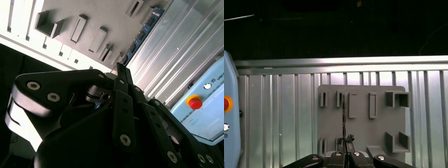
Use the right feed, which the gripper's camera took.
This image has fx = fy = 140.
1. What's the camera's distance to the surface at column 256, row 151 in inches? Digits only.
12.9
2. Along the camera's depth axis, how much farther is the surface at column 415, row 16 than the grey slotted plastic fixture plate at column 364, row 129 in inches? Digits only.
32.8
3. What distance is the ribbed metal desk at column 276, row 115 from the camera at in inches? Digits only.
13.1
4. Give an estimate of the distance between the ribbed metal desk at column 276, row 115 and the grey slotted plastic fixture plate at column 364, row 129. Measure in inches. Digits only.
8.3
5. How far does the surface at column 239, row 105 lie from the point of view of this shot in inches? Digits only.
13.0
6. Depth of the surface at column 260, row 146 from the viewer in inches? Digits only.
13.0
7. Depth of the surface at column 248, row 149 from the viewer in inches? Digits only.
13.0
